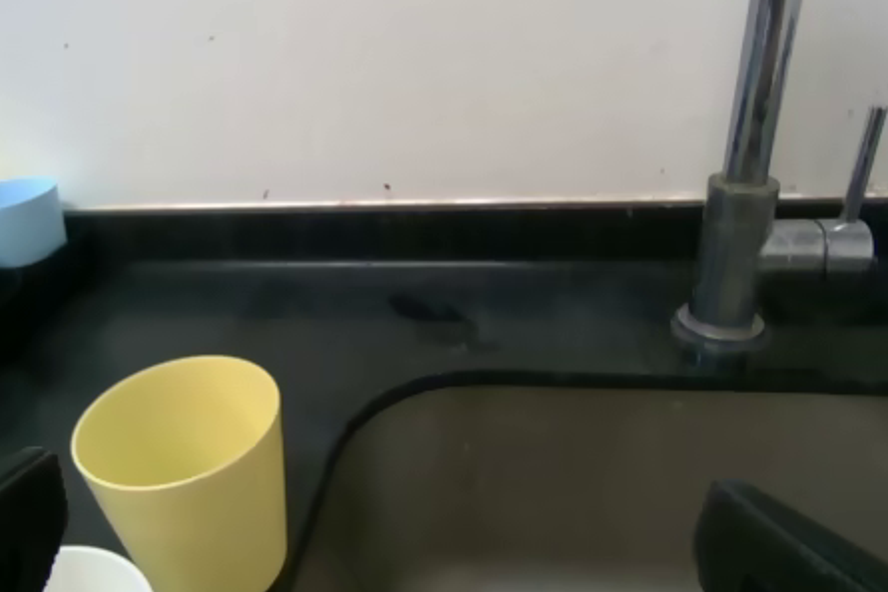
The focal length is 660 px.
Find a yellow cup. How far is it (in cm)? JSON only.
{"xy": [176, 435], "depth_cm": 27.5}
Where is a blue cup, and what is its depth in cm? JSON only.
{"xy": [8, 212], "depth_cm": 46.7}
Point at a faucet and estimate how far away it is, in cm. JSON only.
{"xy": [753, 244], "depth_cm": 34.8}
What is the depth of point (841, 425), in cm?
32.6
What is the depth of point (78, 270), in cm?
51.4
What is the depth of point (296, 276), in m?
0.503
